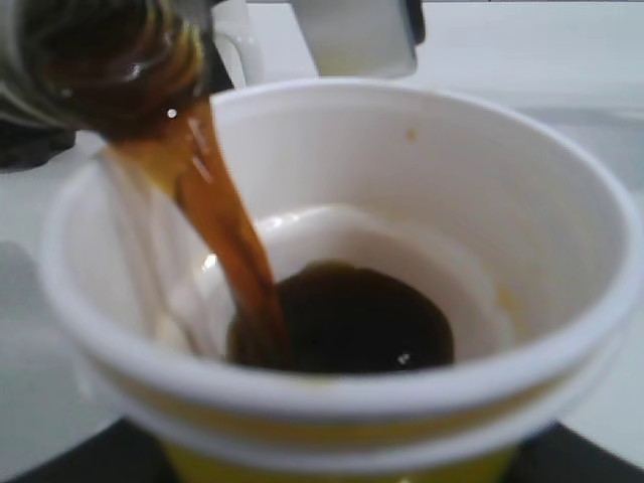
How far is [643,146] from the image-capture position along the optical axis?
0.943ft

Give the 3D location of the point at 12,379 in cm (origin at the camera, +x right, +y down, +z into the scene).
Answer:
(-11.0, 5.5, 17.8)

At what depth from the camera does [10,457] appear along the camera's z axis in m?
0.154

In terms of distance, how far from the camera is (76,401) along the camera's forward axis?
0.169 m

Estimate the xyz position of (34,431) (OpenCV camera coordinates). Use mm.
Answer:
(-93, 67, 161)

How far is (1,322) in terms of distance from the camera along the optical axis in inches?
7.89

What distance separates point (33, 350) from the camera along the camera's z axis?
188 millimetres

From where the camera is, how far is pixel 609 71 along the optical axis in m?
0.363

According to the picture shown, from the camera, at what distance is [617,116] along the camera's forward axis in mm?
313

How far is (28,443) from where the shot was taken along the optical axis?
15.8 cm

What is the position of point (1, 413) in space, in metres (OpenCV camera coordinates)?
(-0.107, 0.063, 0.167)

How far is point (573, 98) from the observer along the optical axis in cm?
33.4
